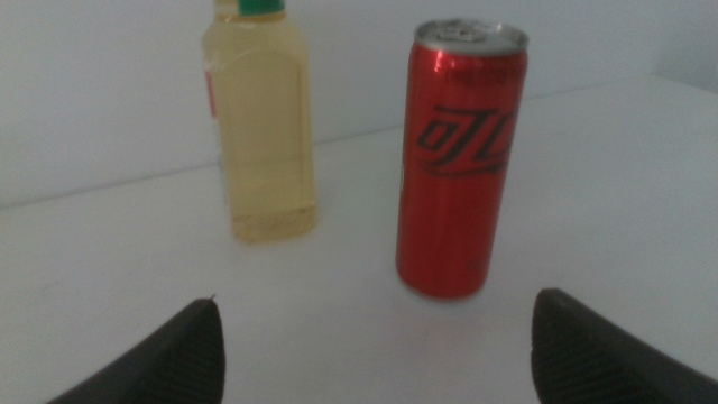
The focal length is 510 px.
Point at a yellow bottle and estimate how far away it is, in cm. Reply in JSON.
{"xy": [260, 124], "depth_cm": 30.3}
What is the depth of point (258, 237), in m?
0.355
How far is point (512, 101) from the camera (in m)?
0.239
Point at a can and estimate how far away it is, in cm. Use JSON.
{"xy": [460, 157], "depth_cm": 24.9}
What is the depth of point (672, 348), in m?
0.279
